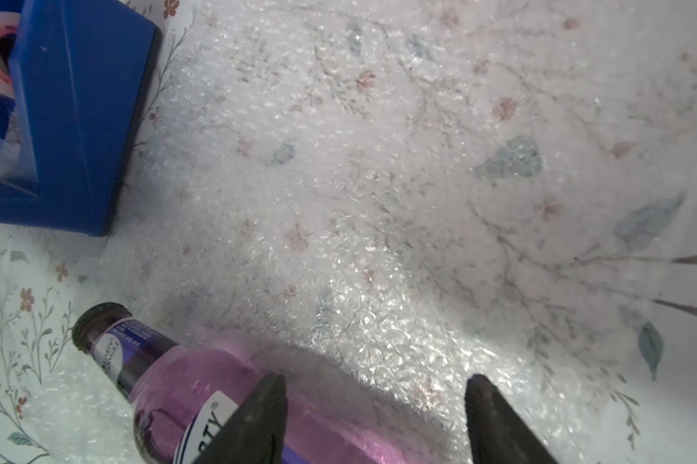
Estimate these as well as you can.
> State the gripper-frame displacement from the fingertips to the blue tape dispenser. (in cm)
19.3 left, 6.1 up, 13.9 forward
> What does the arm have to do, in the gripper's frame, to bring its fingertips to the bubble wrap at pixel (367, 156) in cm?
0.6 left, 3.5 up, 11.1 forward
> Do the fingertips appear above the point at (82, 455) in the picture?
yes
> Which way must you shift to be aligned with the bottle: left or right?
left
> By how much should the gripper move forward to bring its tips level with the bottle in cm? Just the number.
3.3
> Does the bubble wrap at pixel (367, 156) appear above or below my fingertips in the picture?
above
